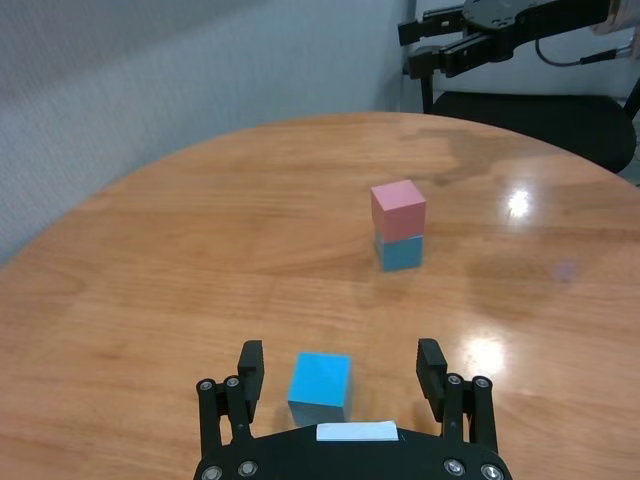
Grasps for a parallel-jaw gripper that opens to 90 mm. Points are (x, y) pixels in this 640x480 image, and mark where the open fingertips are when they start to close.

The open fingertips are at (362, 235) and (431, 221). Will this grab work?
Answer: Yes

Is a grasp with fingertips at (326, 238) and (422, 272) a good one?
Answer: No

